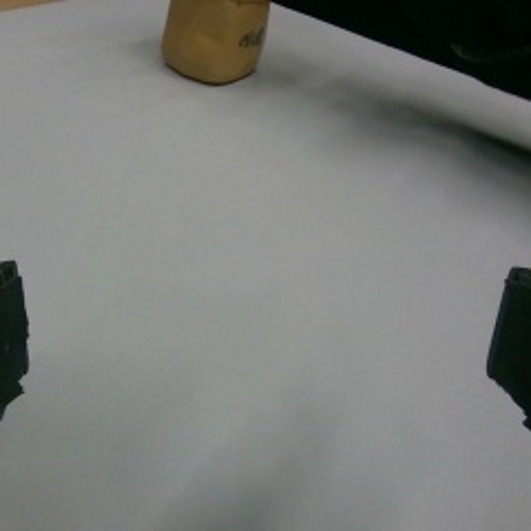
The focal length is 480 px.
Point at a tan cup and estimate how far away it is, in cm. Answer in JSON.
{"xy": [215, 40], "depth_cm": 34.3}
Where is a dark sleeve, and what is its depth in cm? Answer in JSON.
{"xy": [518, 60], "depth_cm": 32.7}
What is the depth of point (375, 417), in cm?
17.9
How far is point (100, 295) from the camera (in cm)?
19.9
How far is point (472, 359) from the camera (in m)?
0.21
